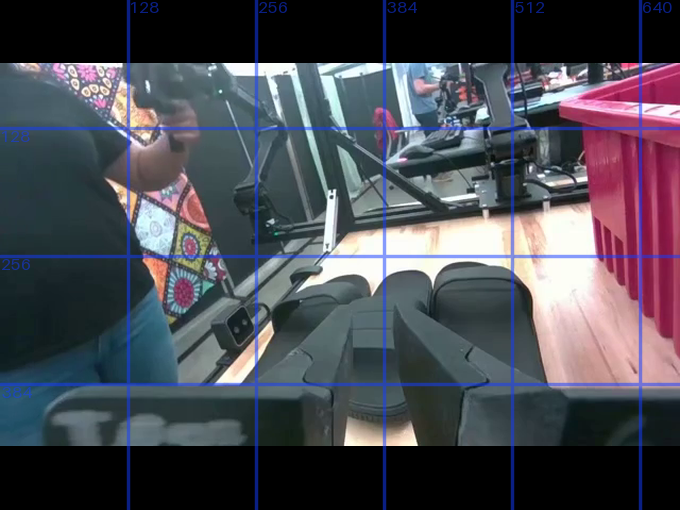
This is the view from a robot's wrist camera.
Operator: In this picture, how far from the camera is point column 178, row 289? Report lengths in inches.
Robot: Around 90.4 inches.
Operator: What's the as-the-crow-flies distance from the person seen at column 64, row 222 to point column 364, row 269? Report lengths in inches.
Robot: Around 18.8 inches.
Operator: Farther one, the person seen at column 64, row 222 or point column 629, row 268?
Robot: The person seen at column 64, row 222.
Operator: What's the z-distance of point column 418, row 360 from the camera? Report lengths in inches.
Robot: Around 3.2 inches.
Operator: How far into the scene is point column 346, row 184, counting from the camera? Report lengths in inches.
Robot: Around 30.8 inches.
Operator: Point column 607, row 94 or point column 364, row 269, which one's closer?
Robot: Point column 607, row 94.
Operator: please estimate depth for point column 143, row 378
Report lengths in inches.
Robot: Around 26.8 inches.
